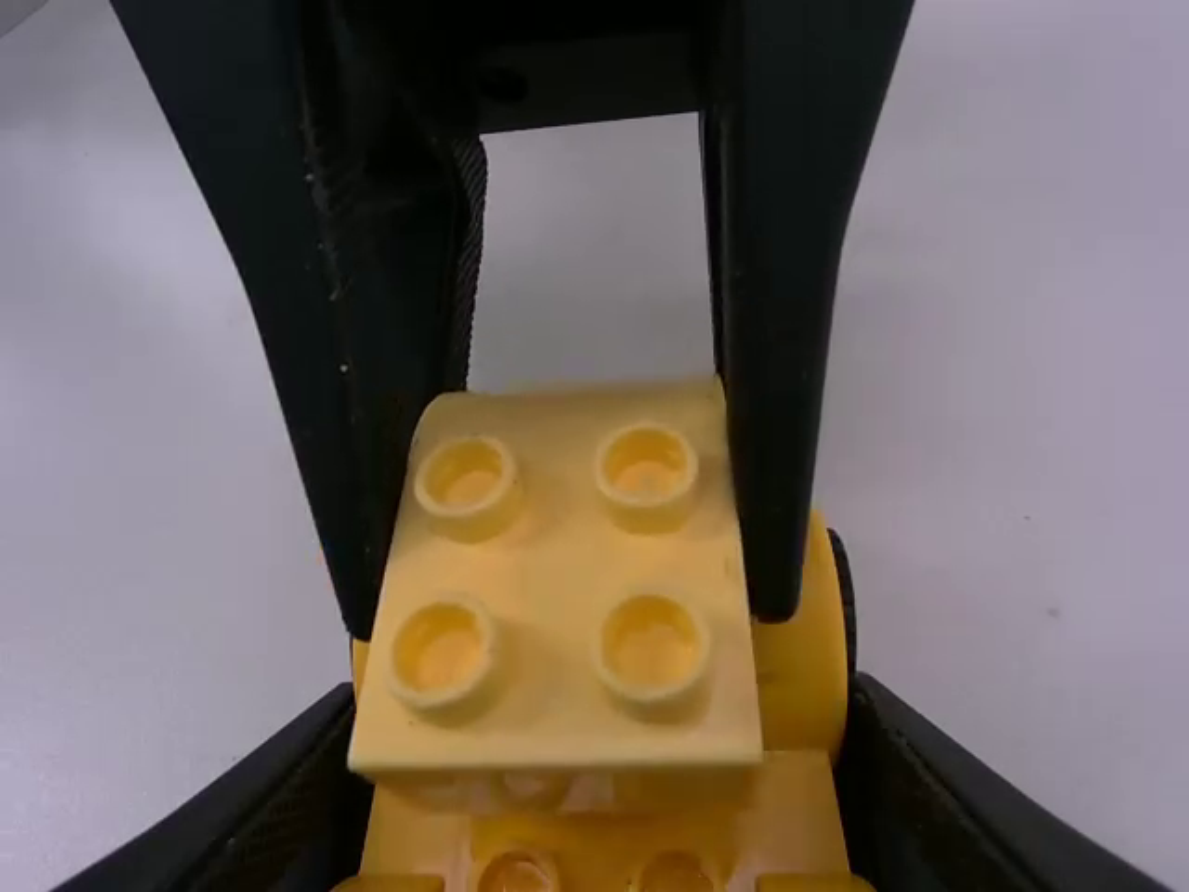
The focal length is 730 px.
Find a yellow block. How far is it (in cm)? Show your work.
Pixel: (563, 630)
Opposite edges: (534, 397), (557, 775)
Apparent size = sqrt((557 - 534)^2 + (775 - 397)^2) = 379 px
Physical size: about 3.6 cm
Depth = focal length * physical size / apparent size = 730 * 3.6 / 379 = 6.9 cm
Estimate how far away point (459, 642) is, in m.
0.07
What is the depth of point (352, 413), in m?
0.06
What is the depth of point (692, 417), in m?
0.07
